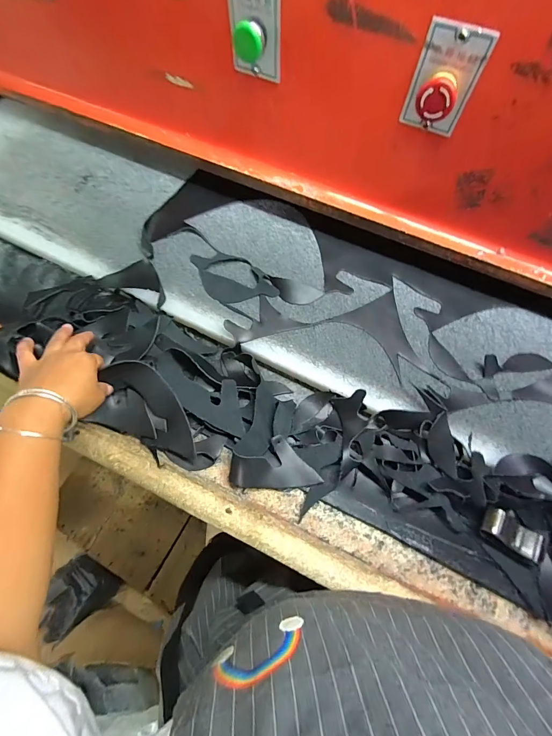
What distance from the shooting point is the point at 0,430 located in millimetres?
305

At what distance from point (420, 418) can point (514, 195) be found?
29.5cm

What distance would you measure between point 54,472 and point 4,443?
0.163 ft

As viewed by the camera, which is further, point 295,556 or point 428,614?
point 295,556

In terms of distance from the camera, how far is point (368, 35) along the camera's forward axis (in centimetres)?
32.5

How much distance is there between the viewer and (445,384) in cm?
47.8

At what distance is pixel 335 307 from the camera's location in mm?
517

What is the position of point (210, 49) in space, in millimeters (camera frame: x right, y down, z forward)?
(-81, -392, 402)

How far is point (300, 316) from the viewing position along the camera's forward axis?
515 mm

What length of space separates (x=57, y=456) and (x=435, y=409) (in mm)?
451

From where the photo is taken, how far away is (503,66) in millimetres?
299

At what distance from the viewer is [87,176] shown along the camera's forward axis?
0.60 metres

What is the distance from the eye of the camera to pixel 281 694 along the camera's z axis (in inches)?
7.02

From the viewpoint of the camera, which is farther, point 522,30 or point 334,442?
point 334,442

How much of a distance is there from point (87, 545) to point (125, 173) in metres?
1.24

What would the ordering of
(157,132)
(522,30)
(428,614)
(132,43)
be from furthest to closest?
(157,132), (132,43), (522,30), (428,614)

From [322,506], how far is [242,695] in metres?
0.28

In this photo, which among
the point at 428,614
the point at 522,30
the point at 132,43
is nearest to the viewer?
the point at 428,614

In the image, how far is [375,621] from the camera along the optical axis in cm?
23.1

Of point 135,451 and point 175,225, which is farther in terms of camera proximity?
point 175,225

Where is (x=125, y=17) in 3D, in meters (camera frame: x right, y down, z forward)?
(-0.191, -0.445, 0.415)

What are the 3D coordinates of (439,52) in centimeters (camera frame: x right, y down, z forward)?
(15.5, -29.8, 30.9)

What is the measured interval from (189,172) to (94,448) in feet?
1.62
